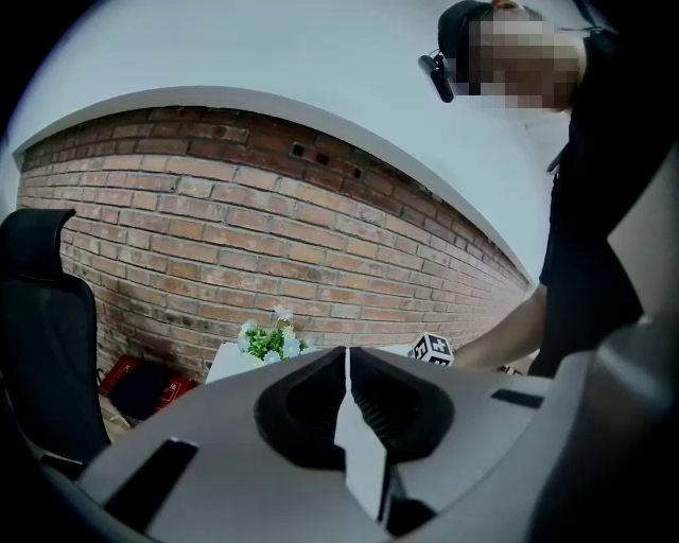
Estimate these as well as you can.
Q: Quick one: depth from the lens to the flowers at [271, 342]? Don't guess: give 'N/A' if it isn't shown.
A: 36.3 cm
